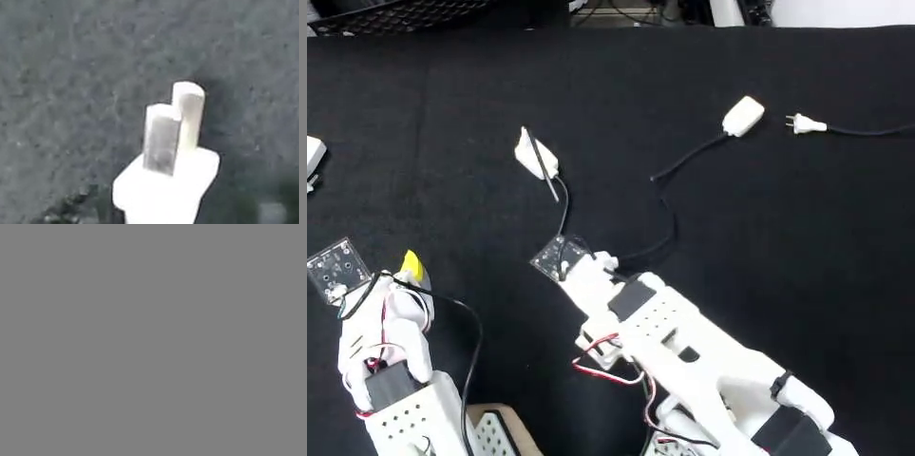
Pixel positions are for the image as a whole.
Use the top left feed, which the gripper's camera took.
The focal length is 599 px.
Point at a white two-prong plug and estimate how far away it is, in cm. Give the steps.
Location: (163, 191)
Endpoints: (113, 190), (195, 218)
Apparent size = sqrt((195 - 113)^2 + (218 - 190)^2) = 87 px
Actual size: about 1.6 cm
Distance = focal length * actual size / apparent size = 599 * 1.6 / 87 = 11.0 cm
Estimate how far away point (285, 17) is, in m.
0.112
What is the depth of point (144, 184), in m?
0.109
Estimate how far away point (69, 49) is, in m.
0.115
